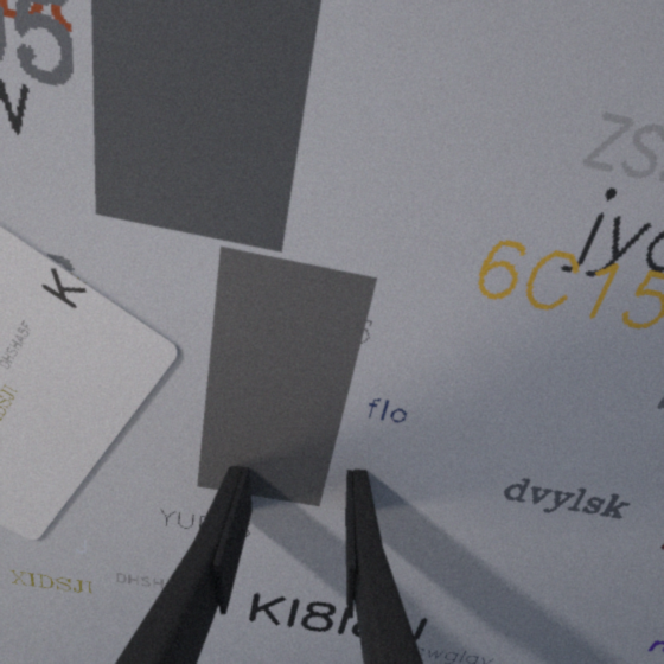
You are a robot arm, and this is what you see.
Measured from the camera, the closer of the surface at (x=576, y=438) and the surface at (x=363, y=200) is the surface at (x=363, y=200).
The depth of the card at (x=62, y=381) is 105 mm.
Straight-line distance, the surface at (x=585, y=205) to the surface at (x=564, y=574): 114 mm.
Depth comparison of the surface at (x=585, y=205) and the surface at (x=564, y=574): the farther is the surface at (x=564, y=574).
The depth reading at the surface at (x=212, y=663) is 151 mm.
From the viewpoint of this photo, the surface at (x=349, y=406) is 107 mm away.
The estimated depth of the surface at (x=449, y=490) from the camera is 118 mm.
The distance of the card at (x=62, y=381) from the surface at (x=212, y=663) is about 121 mm.
